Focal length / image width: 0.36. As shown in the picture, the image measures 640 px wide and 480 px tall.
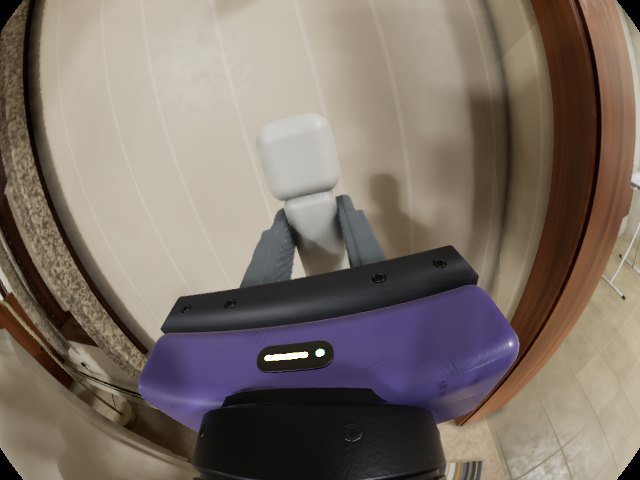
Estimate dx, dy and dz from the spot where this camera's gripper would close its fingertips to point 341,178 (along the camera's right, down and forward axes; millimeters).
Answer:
(40, -84, 195)

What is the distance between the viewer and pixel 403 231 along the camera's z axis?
43.1cm

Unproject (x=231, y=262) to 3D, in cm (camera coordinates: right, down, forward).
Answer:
(-18.6, 4.7, 45.8)

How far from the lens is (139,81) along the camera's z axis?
264 mm

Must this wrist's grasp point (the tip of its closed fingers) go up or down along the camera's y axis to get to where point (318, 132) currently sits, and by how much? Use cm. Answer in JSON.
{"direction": "up", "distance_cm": 4.3}

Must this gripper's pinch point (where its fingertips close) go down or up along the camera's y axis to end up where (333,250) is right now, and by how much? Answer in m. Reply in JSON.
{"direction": "down", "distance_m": 0.028}

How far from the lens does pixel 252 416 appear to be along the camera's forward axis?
0.101 ft

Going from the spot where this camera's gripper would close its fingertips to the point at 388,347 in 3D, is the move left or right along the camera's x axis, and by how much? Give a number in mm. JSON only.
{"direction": "right", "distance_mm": 19}

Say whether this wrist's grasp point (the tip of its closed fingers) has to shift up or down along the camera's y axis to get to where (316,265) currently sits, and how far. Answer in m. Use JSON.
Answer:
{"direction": "down", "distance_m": 0.039}

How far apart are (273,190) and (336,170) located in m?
0.042

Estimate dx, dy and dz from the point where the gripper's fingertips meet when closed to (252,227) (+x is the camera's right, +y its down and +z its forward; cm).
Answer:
(-12.4, -0.3, 23.6)

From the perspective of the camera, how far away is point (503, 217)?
16.43 inches

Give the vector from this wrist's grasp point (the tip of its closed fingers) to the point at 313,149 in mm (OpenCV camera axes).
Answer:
(0, -33, -56)

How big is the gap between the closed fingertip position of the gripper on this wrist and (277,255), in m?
0.073

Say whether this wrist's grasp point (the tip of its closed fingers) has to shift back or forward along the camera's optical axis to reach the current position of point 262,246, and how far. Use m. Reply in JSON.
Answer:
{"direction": "back", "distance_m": 0.056}

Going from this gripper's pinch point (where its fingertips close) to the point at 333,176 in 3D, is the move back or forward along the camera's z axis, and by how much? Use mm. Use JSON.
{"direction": "back", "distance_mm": 45}

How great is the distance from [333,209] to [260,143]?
0.208ft

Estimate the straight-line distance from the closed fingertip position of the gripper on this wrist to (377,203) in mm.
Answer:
247

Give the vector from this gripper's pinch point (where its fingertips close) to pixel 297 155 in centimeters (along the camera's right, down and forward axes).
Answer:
(-1.0, -3.0, -5.5)

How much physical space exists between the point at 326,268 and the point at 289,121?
0.106 metres
